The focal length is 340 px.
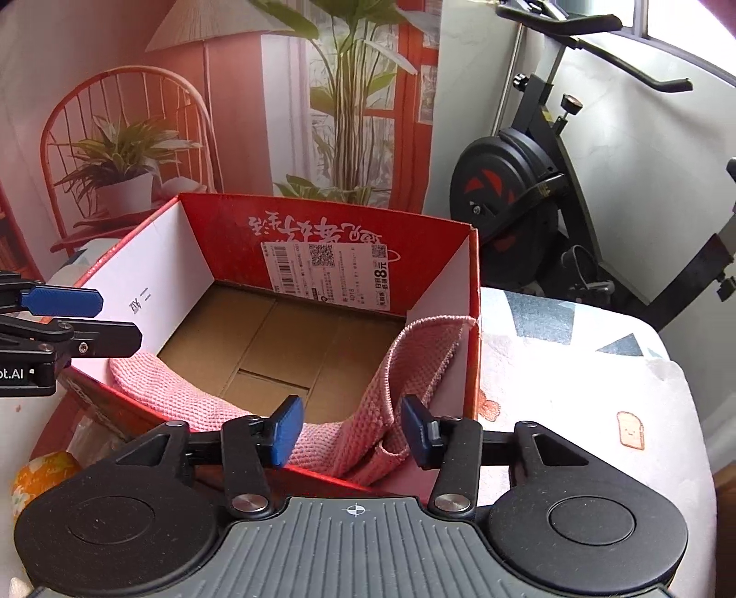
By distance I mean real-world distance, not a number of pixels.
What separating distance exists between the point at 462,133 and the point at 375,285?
1042 mm

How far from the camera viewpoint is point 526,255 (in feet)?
2.825

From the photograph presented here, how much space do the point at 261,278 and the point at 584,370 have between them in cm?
37.8

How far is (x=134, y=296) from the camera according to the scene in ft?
0.922

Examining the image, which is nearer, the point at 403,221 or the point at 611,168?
the point at 403,221

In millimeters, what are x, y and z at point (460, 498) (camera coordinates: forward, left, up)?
(59, -21, -35)

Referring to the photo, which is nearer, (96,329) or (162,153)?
(96,329)

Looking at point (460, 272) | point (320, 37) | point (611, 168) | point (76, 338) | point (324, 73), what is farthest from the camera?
point (611, 168)

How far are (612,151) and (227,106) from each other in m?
1.027

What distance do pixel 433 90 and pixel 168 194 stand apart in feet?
2.106

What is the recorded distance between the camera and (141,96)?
18.48 inches

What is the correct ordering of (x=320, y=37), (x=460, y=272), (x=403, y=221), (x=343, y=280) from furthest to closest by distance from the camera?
(x=320, y=37), (x=343, y=280), (x=403, y=221), (x=460, y=272)

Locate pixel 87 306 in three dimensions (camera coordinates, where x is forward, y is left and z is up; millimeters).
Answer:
(175, 173, 10)

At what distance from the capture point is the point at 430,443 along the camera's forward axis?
0.093 meters

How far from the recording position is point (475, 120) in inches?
40.72

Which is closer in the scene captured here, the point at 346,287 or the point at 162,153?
the point at 346,287

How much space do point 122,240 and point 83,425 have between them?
0.605 feet

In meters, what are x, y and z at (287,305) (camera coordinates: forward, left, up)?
(0.373, 0.071, 0.017)

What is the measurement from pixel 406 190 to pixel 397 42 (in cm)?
37.9

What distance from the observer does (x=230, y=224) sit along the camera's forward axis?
0.333 m

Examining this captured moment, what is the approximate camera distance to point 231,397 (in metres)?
0.296

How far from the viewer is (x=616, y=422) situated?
0.268 meters

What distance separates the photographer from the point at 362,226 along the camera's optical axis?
0.972 feet
